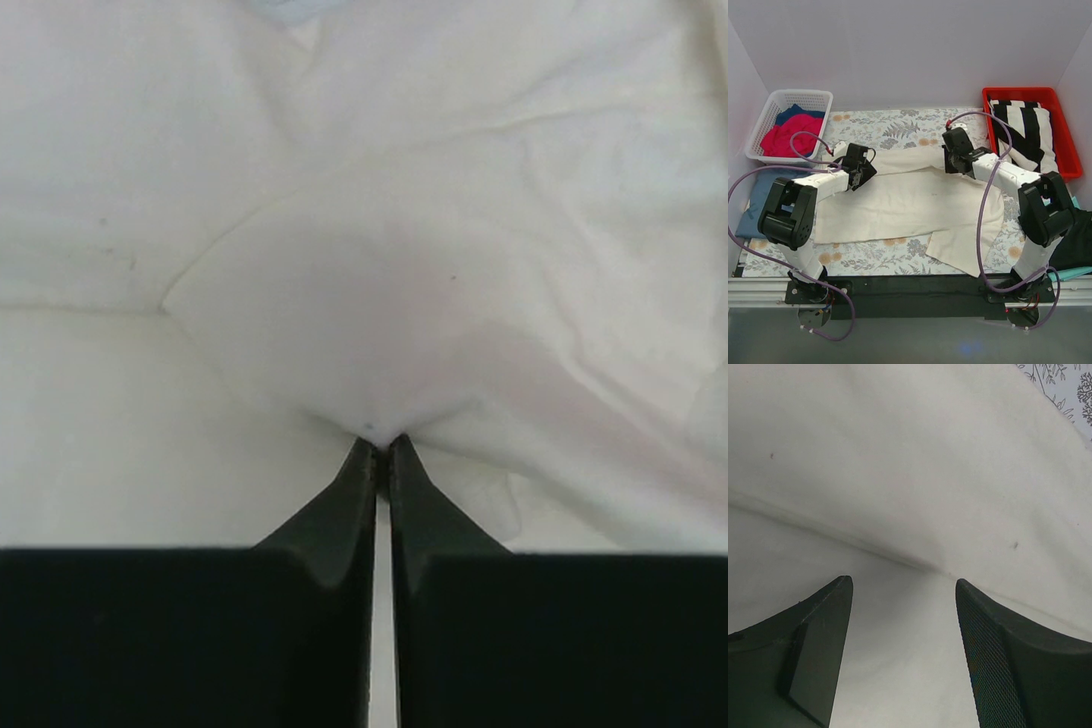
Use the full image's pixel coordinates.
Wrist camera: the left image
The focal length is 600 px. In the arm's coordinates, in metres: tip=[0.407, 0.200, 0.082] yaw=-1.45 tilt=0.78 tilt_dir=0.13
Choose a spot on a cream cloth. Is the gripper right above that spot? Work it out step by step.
Cream cloth: pixel (405, 318)
Spot straight below the gripper: (387, 420)
Offset right in the image ~ 0.006 m
Offset up in the image ~ 0.032 m
Image right, in the arm's axes = (cos(yaw), sin(yaw)) = (cos(-1.45), sin(-1.45)) = (0.121, -0.993)
Image up, in the arm's axes = (-sin(yaw), cos(yaw)) = (0.993, 0.121)
Move = offset right * image right + offset up * image up = 0.006 * (0.121, -0.993) + 0.032 * (0.993, 0.121) = (0.033, -0.002) m
New position = tip + move = (0.407, 0.200) + (0.033, -0.002) = (0.440, 0.198) m
Distance to move = sqrt(0.033**2 + (-0.002)**2) = 0.033 m
Lined up (within 0.02 m)? 0.033 >= 0.02, so no
